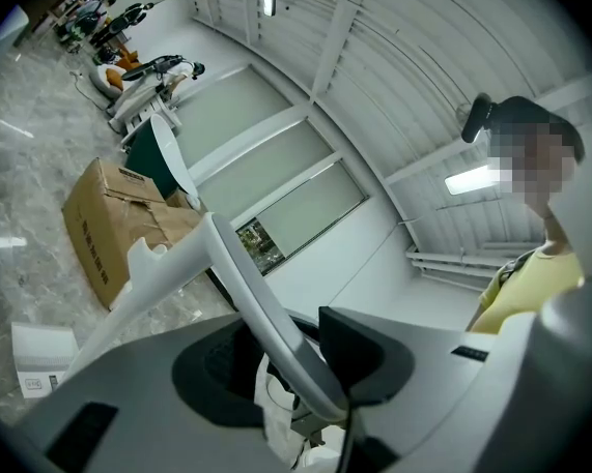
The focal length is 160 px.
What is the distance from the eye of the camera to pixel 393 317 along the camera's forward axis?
1.925 m

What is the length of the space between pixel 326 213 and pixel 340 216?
22.4cm

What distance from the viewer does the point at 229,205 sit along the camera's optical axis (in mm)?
1967

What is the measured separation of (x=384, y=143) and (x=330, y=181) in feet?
3.021

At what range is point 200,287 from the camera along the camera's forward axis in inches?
60.53

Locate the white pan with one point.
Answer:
[151, 271]

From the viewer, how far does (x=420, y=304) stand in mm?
1771

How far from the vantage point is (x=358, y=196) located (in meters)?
2.266

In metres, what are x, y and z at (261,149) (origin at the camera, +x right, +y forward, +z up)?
(-0.483, 2.042, 1.256)

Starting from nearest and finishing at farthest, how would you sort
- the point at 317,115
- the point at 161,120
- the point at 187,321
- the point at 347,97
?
the point at 187,321
the point at 161,120
the point at 347,97
the point at 317,115

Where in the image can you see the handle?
[264,302]

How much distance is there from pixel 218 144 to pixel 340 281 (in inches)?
102.77

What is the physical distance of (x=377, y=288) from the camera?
6.926 feet

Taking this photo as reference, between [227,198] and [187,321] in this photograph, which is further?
[227,198]

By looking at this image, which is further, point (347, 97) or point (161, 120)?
point (347, 97)

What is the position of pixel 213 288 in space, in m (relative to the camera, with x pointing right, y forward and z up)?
(-1.014, 1.730, -0.644)

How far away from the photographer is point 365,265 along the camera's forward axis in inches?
82.19

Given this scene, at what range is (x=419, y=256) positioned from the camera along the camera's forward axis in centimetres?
192.8

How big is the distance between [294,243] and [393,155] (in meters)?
1.797
